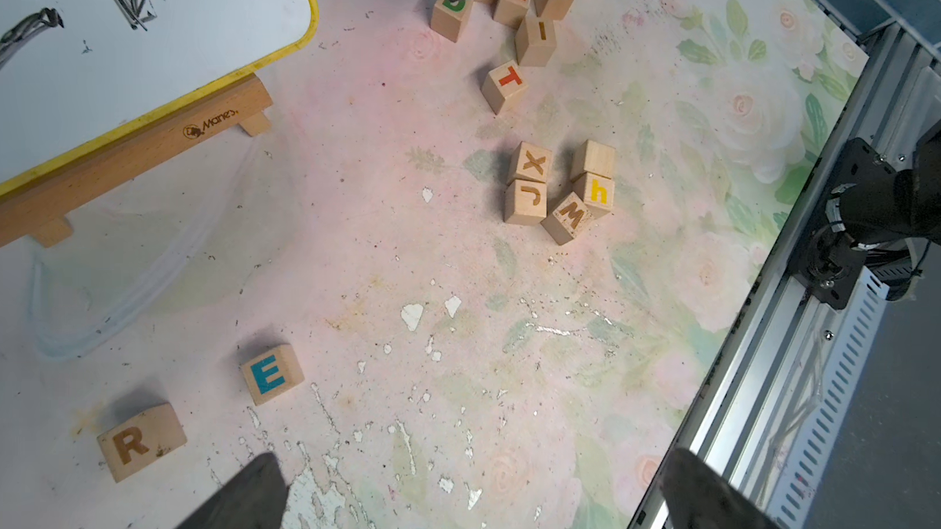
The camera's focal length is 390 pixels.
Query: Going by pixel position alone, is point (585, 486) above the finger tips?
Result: No.
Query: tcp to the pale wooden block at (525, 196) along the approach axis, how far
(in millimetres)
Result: Around 249 millimetres to go.
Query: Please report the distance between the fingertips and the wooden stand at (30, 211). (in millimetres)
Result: Estimated at 315 millimetres.
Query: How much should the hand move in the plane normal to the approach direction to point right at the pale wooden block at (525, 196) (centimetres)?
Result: You'd move 4.6 centimetres right and 3.7 centimetres down.
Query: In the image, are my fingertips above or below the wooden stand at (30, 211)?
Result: The fingertips appear below the wooden stand at (30, 211) in the image.
